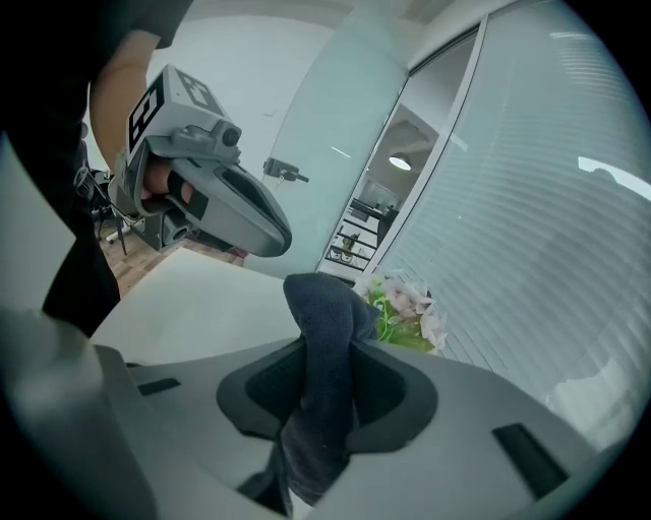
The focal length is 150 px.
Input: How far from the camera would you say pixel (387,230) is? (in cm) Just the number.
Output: 148.3
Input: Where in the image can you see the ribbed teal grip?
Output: no ribbed teal grip visible
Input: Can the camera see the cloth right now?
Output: yes
